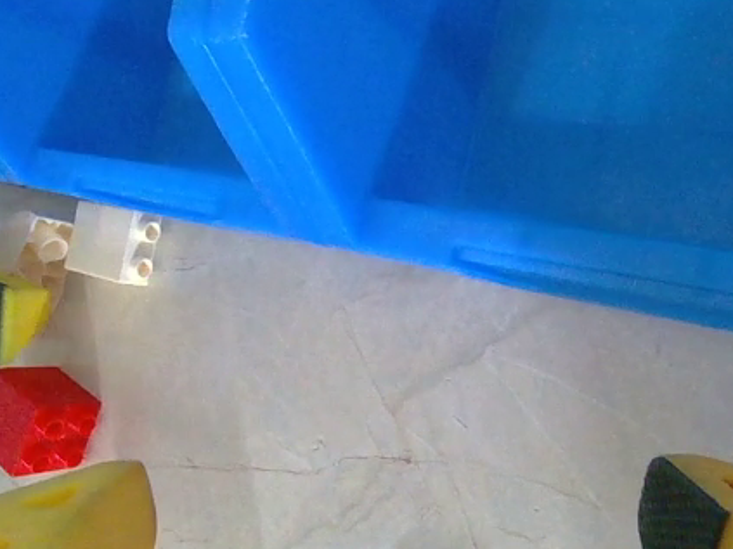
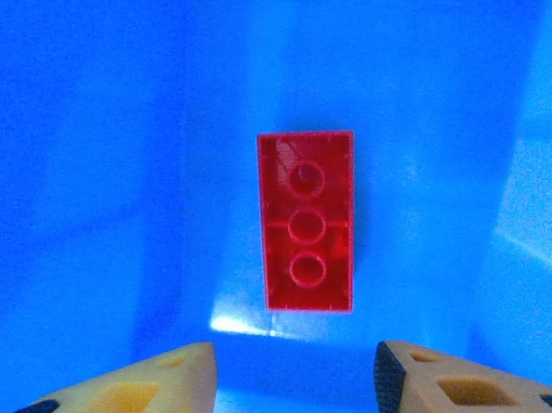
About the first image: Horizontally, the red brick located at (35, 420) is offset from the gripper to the left.
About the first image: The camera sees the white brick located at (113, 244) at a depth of 29 centimeters.
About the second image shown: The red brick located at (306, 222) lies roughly 5 centimeters from the fingertips.
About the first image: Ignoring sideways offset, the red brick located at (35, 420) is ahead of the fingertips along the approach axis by 15 centimeters.
